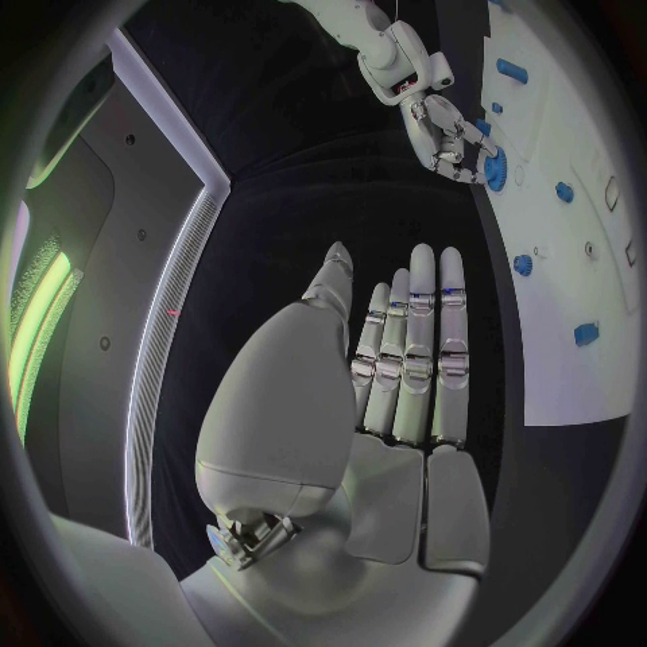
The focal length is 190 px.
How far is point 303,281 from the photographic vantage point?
0.742m

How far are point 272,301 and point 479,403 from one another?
0.801 m

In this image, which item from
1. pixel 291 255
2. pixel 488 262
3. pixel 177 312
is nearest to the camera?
pixel 488 262

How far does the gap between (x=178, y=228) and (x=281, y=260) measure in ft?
3.119

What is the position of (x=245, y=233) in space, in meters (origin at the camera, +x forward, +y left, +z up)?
(1.026, 0.499, 0.452)

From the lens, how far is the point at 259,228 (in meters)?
0.988

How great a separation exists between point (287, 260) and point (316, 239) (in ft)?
0.493

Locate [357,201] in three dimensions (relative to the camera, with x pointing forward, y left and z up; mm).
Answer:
(766, -141, 452)

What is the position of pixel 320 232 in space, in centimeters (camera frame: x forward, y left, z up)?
(79.3, 3.1, 33.4)

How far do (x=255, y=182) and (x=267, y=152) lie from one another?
0.735 ft

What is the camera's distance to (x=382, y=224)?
0.681 meters

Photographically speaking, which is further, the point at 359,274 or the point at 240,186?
the point at 240,186

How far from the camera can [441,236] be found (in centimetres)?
57.0

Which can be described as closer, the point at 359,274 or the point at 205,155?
the point at 359,274

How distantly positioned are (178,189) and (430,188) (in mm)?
1640

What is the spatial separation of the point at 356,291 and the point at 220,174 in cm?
152.6

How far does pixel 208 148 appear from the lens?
1098 millimetres

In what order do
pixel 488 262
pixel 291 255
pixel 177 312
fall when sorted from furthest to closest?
pixel 177 312, pixel 291 255, pixel 488 262

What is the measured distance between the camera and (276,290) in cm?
78.6

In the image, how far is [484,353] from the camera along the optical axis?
0.419 metres

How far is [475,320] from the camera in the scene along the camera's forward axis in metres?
0.453

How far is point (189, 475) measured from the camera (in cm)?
68.7
